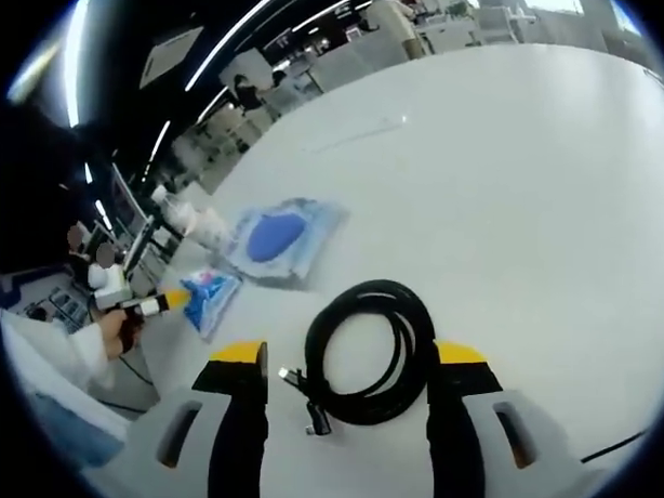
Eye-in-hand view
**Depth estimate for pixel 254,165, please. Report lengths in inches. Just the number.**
26.3

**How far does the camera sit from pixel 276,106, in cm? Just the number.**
271.5

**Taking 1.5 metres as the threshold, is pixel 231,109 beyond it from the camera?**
Yes.

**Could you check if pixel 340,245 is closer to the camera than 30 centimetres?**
Yes.

